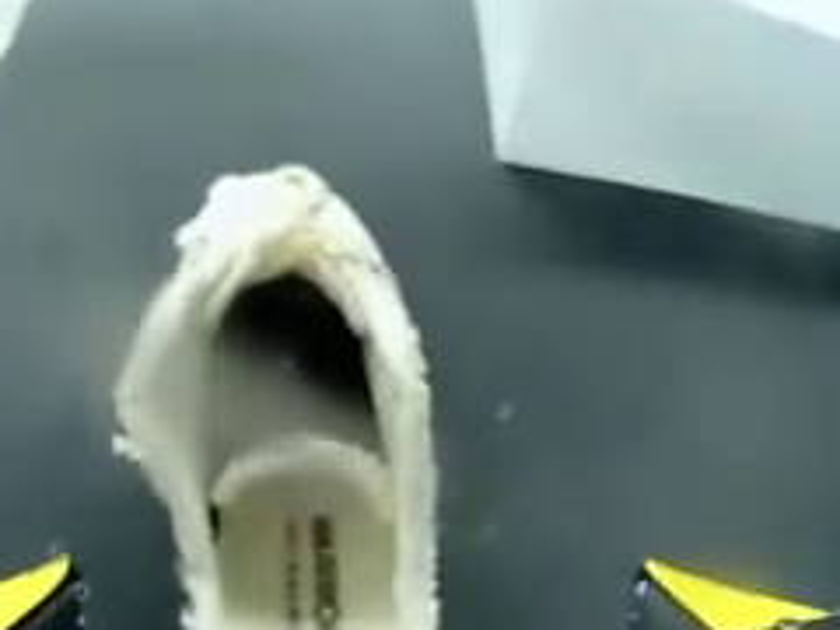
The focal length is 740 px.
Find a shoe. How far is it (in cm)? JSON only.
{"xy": [274, 414], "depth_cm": 23.4}
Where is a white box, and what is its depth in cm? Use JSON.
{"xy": [680, 47], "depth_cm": 36.5}
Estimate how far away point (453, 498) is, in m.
0.293
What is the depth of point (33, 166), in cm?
39.9
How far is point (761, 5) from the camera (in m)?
0.340
